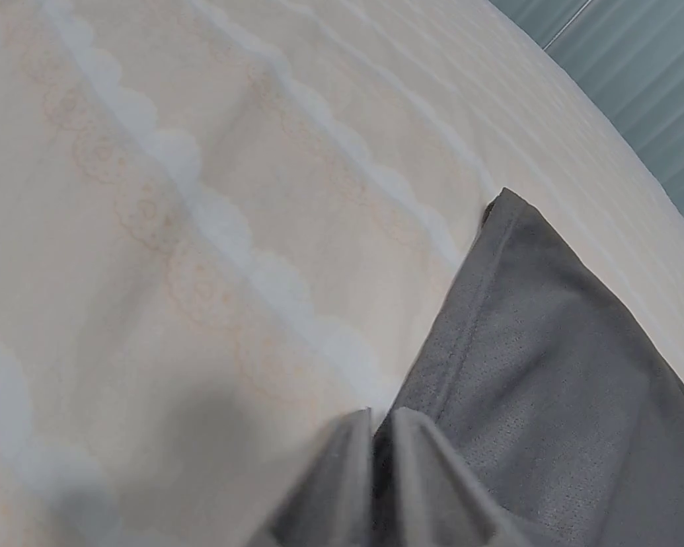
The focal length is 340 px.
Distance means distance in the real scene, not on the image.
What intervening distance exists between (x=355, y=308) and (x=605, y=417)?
0.141 metres

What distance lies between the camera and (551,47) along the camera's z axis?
105.3 cm

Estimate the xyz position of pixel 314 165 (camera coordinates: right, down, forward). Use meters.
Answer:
(-0.012, -0.045, 0.138)

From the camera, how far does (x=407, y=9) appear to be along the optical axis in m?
0.323

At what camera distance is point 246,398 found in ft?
0.297

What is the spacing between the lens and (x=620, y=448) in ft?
0.429

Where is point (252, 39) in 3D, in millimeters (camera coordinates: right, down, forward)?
(-52, -124, 159)

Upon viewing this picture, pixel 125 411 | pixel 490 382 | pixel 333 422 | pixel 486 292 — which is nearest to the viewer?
pixel 125 411

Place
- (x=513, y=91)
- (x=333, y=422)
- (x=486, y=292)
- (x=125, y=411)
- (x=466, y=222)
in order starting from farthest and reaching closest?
(x=513, y=91)
(x=466, y=222)
(x=486, y=292)
(x=333, y=422)
(x=125, y=411)

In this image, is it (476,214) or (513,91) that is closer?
(476,214)

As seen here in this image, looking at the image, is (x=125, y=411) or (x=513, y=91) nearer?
(x=125, y=411)

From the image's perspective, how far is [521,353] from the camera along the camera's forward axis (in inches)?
5.22

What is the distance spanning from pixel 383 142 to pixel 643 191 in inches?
27.47

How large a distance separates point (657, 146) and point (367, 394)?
165.3 centimetres

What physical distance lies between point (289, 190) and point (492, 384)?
4.16 inches

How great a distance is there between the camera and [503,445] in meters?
0.108

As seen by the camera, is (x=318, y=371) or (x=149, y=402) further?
(x=318, y=371)

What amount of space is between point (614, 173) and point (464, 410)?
56.5 cm

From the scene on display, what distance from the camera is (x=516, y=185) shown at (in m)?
0.220

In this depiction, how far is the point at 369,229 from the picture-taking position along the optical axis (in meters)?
0.137

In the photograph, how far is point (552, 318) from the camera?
152mm

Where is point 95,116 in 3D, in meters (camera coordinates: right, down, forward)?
(-0.088, -0.053, 0.100)

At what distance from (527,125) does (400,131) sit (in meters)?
0.218
